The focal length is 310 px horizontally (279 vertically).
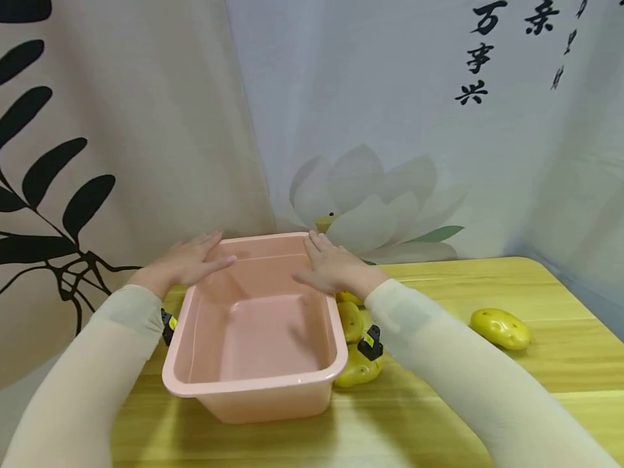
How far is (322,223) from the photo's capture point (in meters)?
0.677

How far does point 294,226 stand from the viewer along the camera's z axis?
67.6 centimetres

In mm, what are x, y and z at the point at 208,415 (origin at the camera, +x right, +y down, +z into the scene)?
(-162, 315, 477)

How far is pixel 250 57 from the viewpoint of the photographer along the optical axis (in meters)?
0.457

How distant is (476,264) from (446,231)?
0.114 m

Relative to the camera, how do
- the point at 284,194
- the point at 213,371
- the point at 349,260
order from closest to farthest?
the point at 349,260 → the point at 213,371 → the point at 284,194

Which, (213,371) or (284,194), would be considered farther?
(284,194)

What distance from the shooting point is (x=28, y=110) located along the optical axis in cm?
47.0

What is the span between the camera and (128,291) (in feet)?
1.290

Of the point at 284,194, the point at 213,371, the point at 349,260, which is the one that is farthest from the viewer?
the point at 284,194

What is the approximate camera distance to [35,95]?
0.467m

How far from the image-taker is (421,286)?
0.700 meters

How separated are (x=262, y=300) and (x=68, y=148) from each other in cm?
47.7

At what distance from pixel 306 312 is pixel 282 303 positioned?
0.197 ft

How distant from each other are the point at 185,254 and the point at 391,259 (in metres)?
0.478

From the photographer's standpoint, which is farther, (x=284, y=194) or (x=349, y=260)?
(x=284, y=194)

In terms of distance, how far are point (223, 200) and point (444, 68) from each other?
0.456m

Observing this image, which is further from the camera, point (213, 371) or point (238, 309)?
point (238, 309)

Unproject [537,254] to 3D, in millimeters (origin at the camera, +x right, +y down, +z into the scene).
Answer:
(539, 54, 782)

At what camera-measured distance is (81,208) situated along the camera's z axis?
0.577m

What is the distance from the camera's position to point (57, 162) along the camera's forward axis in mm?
522

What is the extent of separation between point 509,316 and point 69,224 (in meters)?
0.822

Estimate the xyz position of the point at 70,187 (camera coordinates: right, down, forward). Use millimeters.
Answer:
(-449, -95, 550)
